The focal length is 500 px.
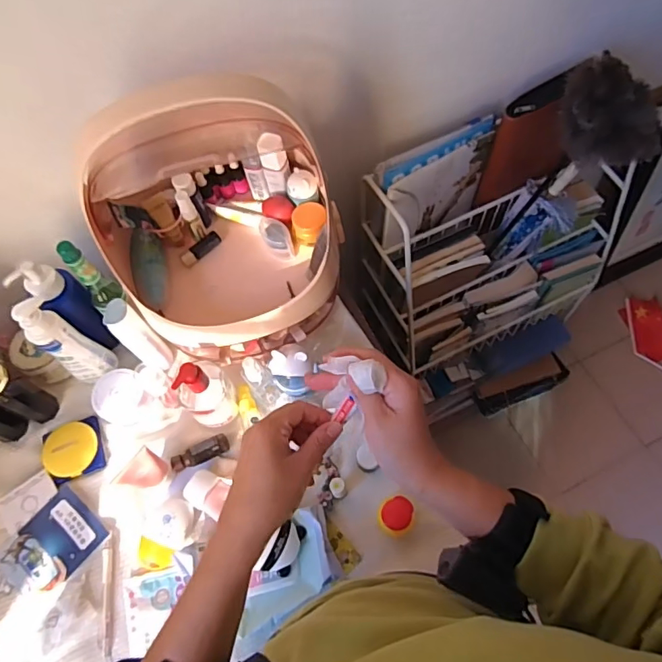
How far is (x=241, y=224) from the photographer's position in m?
0.74

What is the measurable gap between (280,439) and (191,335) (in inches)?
11.86

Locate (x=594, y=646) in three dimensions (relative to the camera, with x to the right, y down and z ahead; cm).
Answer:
(15.4, 18.5, 29.4)

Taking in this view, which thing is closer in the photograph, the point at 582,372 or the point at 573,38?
the point at 573,38

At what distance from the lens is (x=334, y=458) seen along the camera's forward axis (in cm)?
70.9

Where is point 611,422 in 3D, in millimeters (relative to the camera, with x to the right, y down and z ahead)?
(814, 266, 1459)

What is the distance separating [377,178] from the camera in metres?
0.83

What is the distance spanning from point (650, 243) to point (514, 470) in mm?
826

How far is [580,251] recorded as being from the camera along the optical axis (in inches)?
42.66

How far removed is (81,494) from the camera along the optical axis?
2.314 ft

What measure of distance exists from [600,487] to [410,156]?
3.788 feet

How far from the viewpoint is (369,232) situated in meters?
0.97

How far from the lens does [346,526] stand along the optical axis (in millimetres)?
673

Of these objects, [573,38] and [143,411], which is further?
[573,38]

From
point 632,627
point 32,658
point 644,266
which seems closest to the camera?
point 632,627

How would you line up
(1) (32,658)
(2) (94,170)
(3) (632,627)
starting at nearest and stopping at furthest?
(3) (632,627) < (2) (94,170) < (1) (32,658)

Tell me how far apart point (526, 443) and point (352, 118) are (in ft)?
3.53

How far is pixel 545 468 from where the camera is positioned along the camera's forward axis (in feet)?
4.86

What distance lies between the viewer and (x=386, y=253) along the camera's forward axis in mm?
954

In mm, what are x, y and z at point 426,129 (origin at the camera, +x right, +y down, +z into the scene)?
(171, -360, 898)

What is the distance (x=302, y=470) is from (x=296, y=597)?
0.958ft

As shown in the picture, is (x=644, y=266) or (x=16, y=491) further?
(x=644, y=266)

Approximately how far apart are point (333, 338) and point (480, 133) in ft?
1.39
